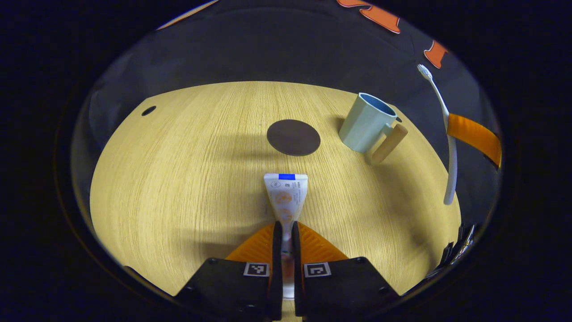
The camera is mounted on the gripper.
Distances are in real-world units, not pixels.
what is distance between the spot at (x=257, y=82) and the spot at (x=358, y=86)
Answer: approx. 33.5 cm
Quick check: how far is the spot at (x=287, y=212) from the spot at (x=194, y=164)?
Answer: approx. 14.0 cm
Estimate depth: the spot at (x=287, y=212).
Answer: approx. 13.1 cm
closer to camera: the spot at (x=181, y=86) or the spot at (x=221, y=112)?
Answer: the spot at (x=221, y=112)
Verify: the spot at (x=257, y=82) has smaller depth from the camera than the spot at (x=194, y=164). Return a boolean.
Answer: false
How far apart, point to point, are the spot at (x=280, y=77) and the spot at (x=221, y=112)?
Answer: approx. 23.0 cm
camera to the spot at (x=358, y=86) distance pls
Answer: approx. 38.0 cm
